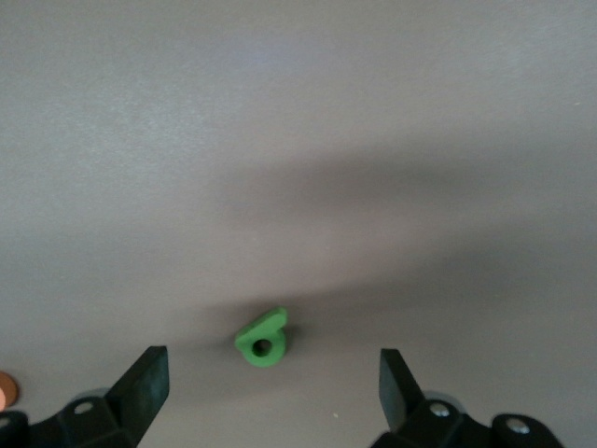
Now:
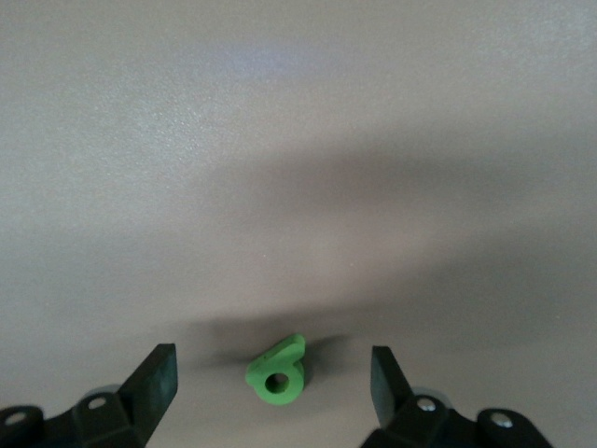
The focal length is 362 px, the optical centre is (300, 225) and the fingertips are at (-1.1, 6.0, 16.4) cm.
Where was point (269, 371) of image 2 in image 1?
[255, 337]
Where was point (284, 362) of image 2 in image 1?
[268, 330]
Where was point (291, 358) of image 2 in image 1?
[274, 327]
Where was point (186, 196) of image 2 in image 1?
[188, 186]
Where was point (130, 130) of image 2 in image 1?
[141, 128]
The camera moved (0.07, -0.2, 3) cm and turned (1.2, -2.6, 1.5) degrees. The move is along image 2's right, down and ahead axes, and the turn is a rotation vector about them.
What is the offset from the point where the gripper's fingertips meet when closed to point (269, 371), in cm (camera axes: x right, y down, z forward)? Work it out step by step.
Match in image 1: (255, 337)
Lens distortion: small
Without the rotation = (255, 337) rotated by (-1.2, 2.6, -1.5) degrees = (274, 346)
Disparity in y = 346 - 371 = -25 px
Pixels from centre = 346 - 225 = 121 px
Depth = (focal length * move down - pixels from centre * move ahead) / disparity = (362 * (-0.2) - 121 * 3) / (-25) = (-72.4 - 363) / (-25) = -435.4 / (-25) = 17.4 cm
Right of the camera = (x - centre x) * depth / focal length = (269 - 300) * 17.4 / 362 = -1.5 cm
Down from the camera = (y - centre y) * depth / focal length = (371 - 225) * 17.4 / 362 = 7.0 cm
Offset = (right, down, depth) - fingertips = (-1.5, 7.0, 17.4) - (-1.1, 6.0, 16.4) = (-0.4, 1.0, 1.0) cm
Is that point where the fingertips would close? maybe
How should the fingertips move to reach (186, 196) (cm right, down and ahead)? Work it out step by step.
Match in image 1: (188, 186)
Lens distortion: small
Without the rotation = (188, 186) rotated by (-1.2, 2.6, -1.5) degrees = (205, 197)
Disparity in x = 205 - 186 = 19 px
Pixels from centre = 205 - 300 = -95 px
Depth = (focal length * move right - pixels from centre * move ahead) / disparity = (362 * 0.07 - (-95) * 3) / 19 = (25.34 - (-285)) / 19 = 310.34 / 19 = 16.3 cm
Right of the camera = (x - centre x) * depth / focal length = (186 - 300) * 16.3 / 362 = -5.1 cm
Down from the camera = (y - centre y) * depth / focal length = (196 - 225) * 16.3 / 362 = -1.3 cm
Offset = (right, down, depth) - fingertips = (-5.1, -1.3, 16.3) - (-1.1, 6.0, 16.4) = (-4.0, -7.3, -0.1) cm
Is that point where the fingertips would close? no
